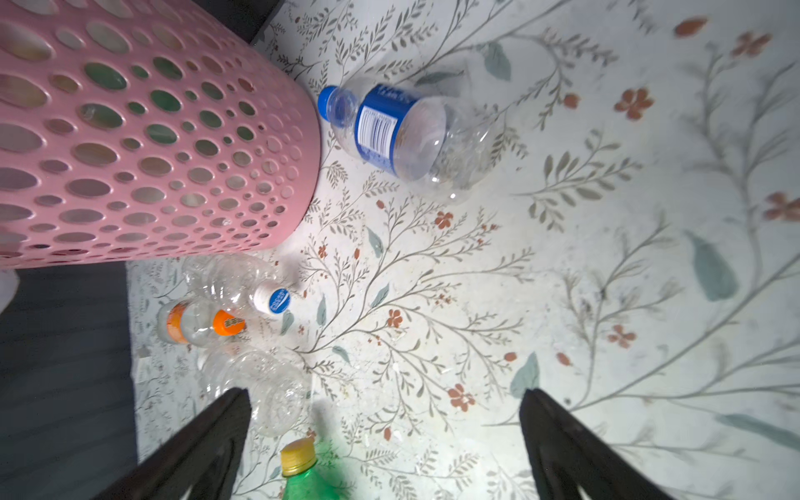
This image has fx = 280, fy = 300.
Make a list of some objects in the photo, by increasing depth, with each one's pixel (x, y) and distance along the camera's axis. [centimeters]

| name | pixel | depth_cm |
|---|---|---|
| pink plastic basket | [137, 129] | 16.6 |
| clear plastic bottle | [439, 146] | 16.9 |
| green plastic bottle | [299, 459] | 25.0 |
| clear plastic bottle | [278, 390] | 27.4 |
| clear plastic bottle | [244, 286] | 29.0 |
| bottle with orange label | [195, 321] | 34.7 |

